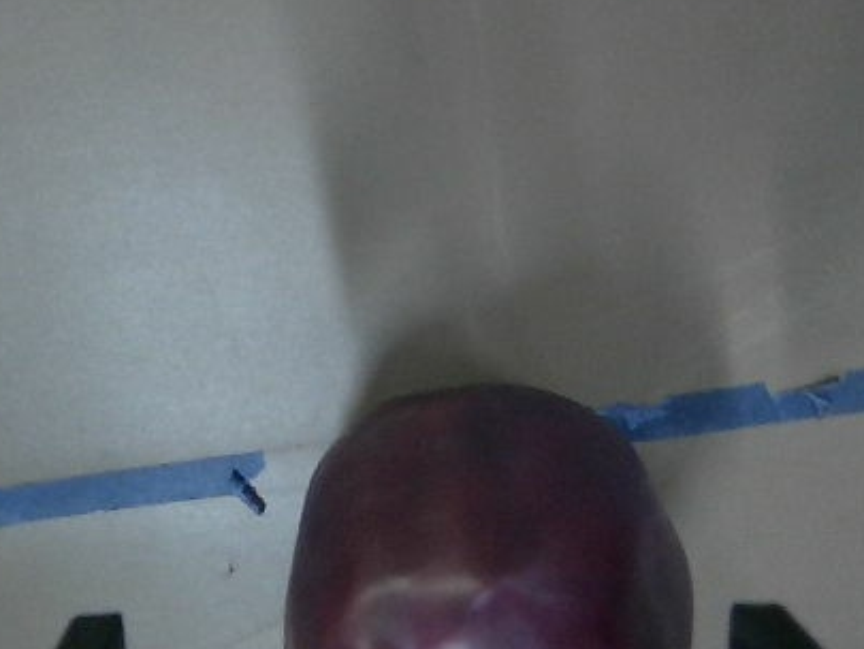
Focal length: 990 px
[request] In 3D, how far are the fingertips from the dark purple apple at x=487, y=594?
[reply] 1.8 centimeters.
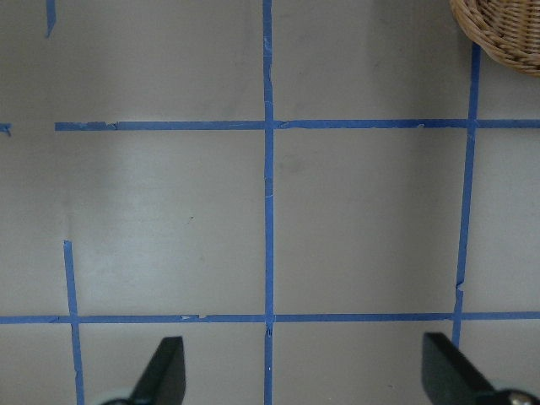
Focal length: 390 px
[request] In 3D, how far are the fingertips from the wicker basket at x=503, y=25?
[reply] 44.3 centimeters.
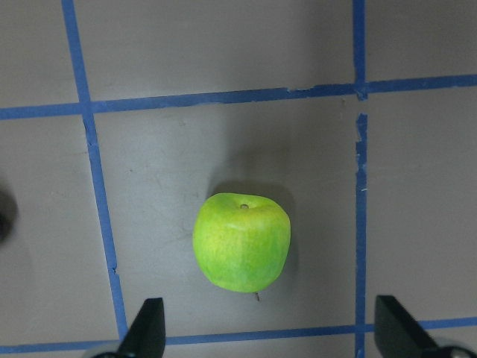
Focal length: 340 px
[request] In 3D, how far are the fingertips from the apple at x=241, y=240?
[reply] 8.9 centimeters.
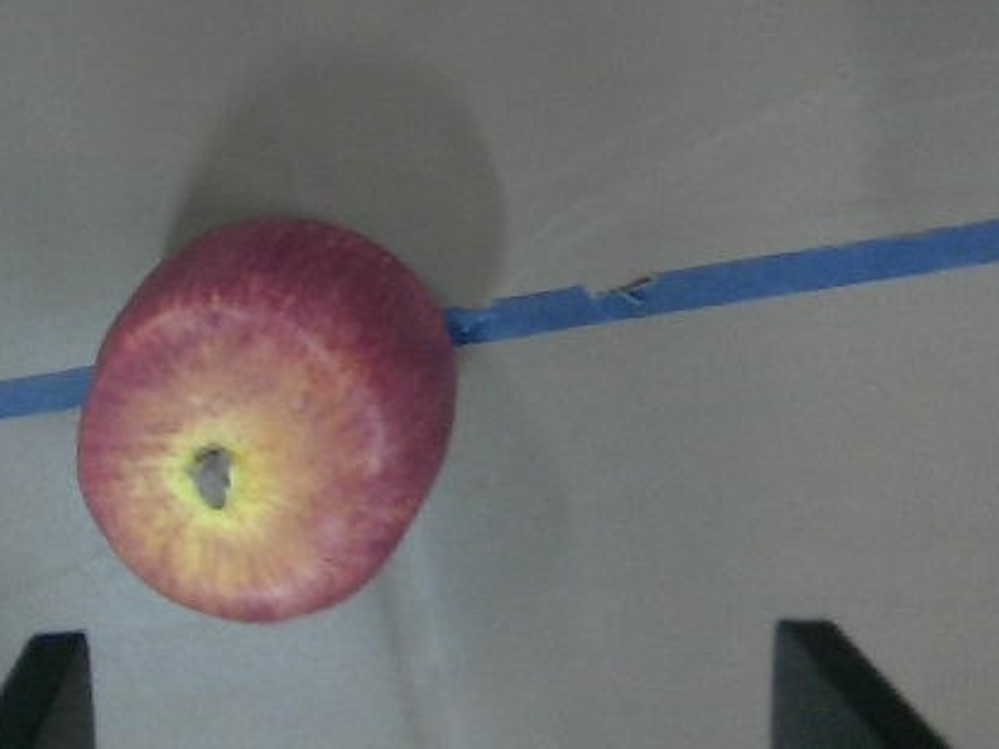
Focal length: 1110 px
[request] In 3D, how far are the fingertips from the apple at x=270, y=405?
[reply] 5.6 centimeters.
